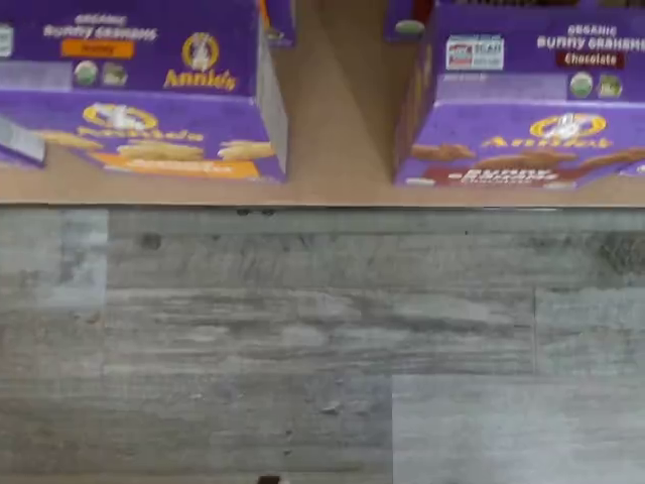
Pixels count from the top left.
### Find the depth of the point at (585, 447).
Approx. 520 millimetres

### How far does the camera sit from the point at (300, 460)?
Approx. 519 millimetres

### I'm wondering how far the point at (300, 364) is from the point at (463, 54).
Approx. 327 millimetres

